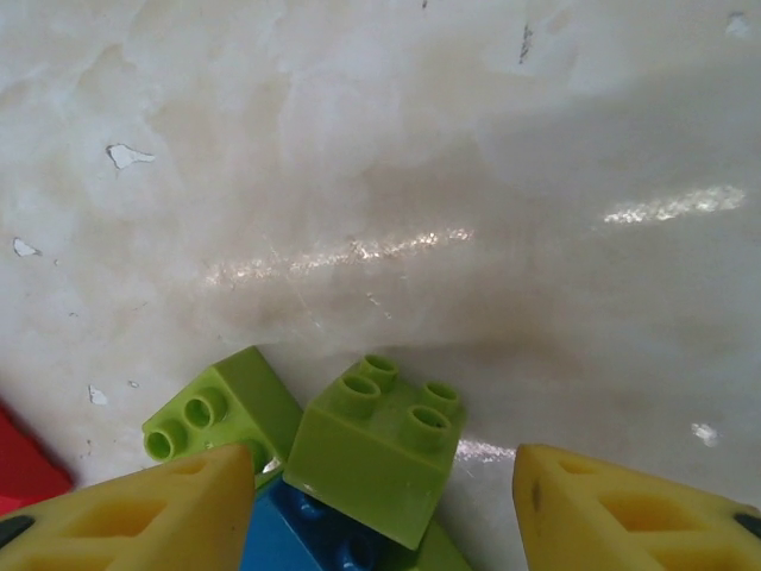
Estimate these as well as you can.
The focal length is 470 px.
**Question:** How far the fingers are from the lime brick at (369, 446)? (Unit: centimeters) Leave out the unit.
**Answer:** 0.5

